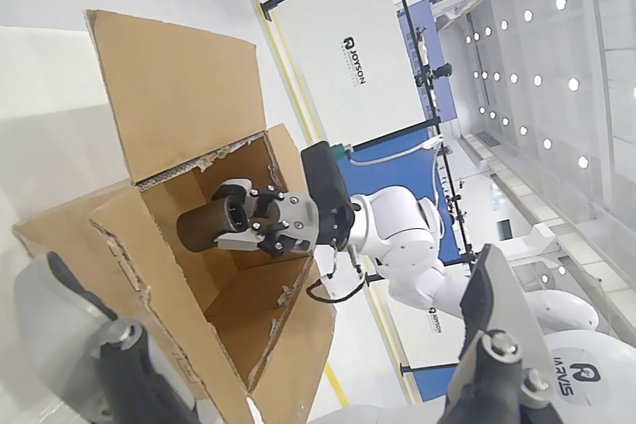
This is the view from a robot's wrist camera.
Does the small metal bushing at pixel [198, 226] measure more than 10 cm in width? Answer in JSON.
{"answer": false}
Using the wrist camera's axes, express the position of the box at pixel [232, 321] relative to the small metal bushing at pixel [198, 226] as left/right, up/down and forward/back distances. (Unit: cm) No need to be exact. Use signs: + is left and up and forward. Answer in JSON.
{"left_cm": -2, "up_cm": -13, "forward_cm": 8}
